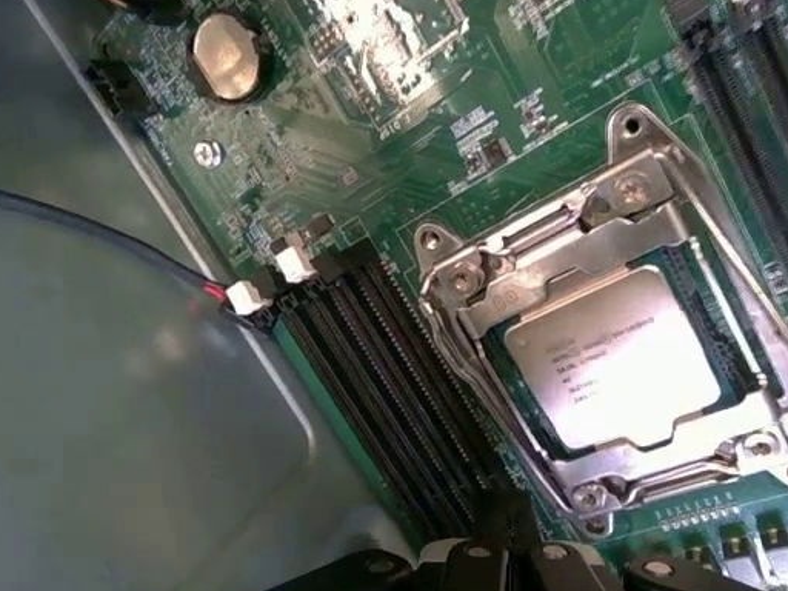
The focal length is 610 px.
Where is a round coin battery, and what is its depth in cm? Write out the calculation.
Pixel: (225, 50)
Opposite edges: (207, 18), (253, 92)
Size in pixels = √((253 − 207)² + (92 − 18)²) = 87 px
Actual size ≈ 2.1 cm
Depth = focal length × actual size ÷ size in pixels = 610 × 2.1 ÷ 87 = 14.7 cm
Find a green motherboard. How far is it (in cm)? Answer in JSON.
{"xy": [488, 59], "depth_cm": 14.0}
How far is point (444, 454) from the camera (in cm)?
18.3
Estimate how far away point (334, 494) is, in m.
0.190
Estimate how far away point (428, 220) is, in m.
0.160
